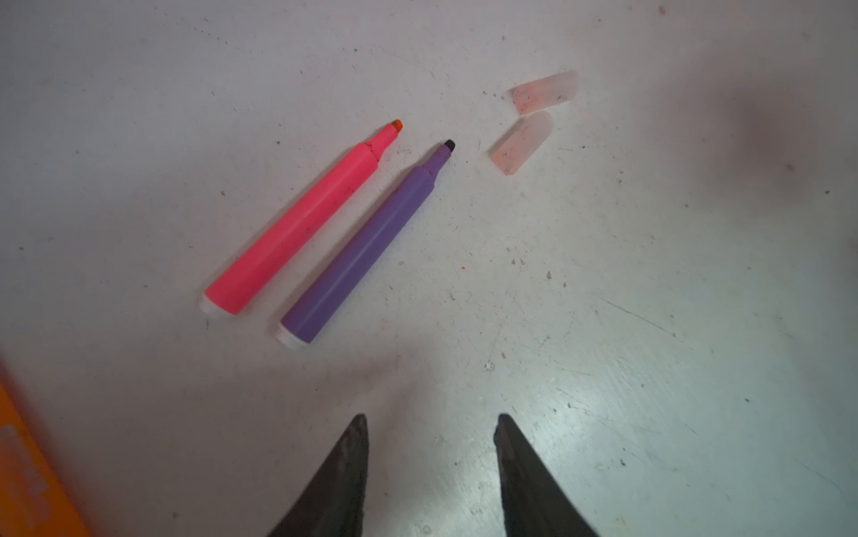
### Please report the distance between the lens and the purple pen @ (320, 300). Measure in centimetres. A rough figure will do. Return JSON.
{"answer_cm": 13}

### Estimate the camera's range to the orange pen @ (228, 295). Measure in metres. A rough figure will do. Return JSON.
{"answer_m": 0.12}

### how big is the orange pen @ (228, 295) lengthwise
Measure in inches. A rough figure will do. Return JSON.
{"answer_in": 5}

